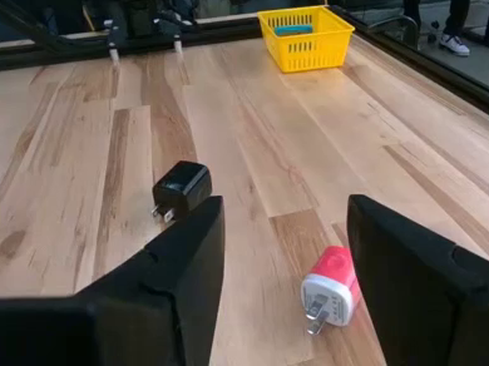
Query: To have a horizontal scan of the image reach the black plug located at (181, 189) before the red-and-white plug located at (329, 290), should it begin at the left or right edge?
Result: Left.
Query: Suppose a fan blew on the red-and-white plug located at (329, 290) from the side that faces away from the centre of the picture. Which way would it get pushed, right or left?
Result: Left.
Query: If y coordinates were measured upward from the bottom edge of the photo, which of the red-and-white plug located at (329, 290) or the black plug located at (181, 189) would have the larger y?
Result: The black plug.
